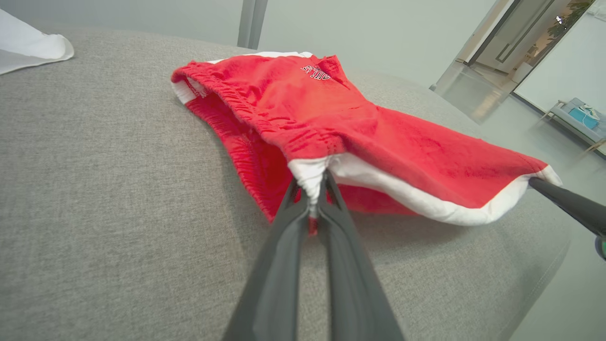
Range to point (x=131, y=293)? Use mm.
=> It's roughly 105 millimetres from the lens.
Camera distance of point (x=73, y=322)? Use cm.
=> Estimated at 9.1 centimetres.
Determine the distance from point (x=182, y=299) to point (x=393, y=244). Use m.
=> About 0.148 metres.
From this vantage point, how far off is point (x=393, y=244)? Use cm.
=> Around 18.0 centimetres.
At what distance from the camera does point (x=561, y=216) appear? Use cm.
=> Somewhere near 34.4 centimetres.
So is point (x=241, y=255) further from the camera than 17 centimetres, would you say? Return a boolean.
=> false
